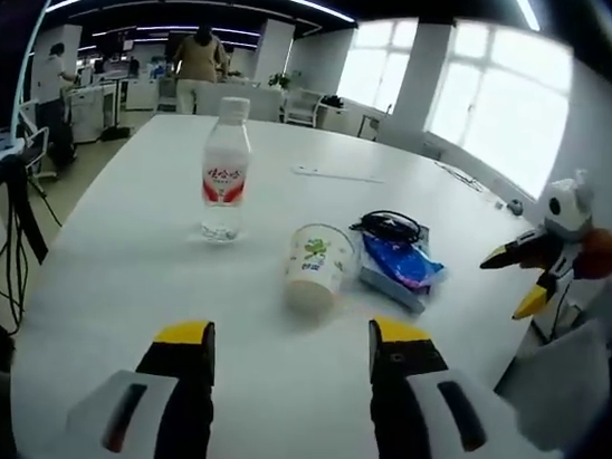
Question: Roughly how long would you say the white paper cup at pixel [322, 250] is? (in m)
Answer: 0.09

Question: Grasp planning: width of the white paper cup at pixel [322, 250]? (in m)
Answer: 0.05

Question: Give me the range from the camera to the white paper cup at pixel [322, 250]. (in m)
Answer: 0.23

